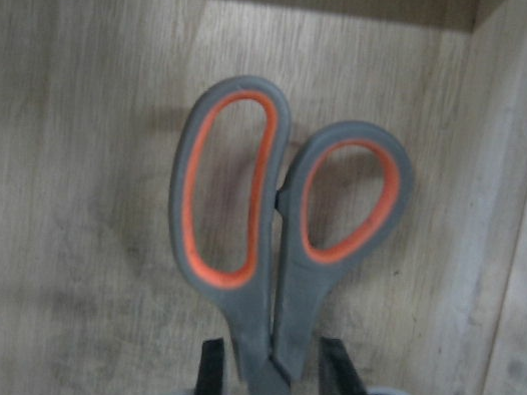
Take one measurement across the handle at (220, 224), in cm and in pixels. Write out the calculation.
Physical size: about 3.5 cm
Edges: (169, 219), (271, 229)
Apparent size = sqrt((271 - 169)^2 + (229 - 219)^2) = 102 px
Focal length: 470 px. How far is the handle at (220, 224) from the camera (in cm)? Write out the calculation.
Depth = focal length * physical size / apparent size = 470 * 3.5 / 102 = 16.1 cm
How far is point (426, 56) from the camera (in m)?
0.171
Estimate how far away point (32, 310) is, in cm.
18.6
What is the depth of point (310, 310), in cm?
16.6
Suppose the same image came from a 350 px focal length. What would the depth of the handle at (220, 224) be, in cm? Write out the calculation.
Depth = focal length * physical size / apparent size = 350 * 3.5 / 102 = 12.0 cm
